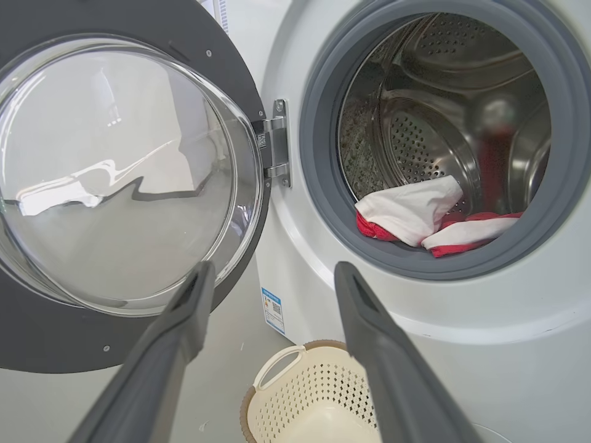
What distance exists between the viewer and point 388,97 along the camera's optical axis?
0.743 m

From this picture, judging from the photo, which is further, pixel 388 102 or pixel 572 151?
pixel 388 102

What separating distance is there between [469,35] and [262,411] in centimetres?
74.0

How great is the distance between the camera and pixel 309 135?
18.47 inches

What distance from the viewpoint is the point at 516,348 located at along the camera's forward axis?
33.8cm

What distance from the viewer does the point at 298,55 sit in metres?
0.438

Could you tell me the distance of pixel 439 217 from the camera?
1.533 ft

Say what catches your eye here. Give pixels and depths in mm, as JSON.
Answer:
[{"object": "metal hinge", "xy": [277, 141], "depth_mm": 502}]

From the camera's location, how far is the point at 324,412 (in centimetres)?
55.0

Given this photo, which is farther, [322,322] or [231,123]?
[322,322]

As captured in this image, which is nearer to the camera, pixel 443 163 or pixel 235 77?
pixel 235 77

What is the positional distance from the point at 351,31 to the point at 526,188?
455mm

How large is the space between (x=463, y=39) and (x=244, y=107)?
1.424 ft

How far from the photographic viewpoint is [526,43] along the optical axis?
27.3cm

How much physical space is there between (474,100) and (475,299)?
43.1cm

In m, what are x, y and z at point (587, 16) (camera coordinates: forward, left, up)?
(0.244, -0.219, 0.154)

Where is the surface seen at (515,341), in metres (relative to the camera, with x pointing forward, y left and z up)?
(0.337, -0.239, -0.131)

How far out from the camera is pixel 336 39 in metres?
0.388
